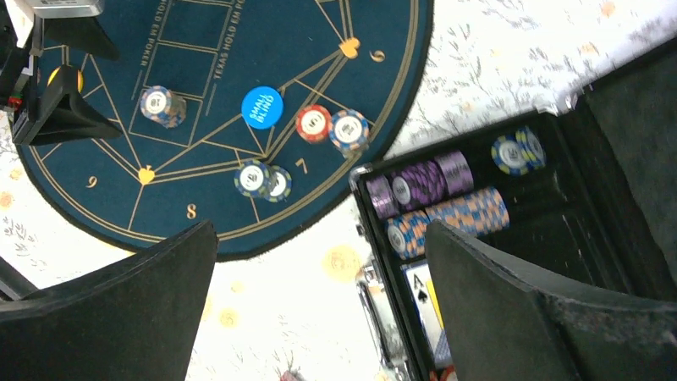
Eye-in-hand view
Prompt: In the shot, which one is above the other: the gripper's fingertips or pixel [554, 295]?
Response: the gripper's fingertips

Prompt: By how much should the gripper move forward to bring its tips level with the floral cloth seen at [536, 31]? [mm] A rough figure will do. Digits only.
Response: 290

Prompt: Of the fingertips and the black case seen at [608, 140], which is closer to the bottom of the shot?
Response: the fingertips

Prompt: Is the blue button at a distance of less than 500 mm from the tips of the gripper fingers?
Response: yes

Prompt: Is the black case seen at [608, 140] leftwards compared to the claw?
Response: no

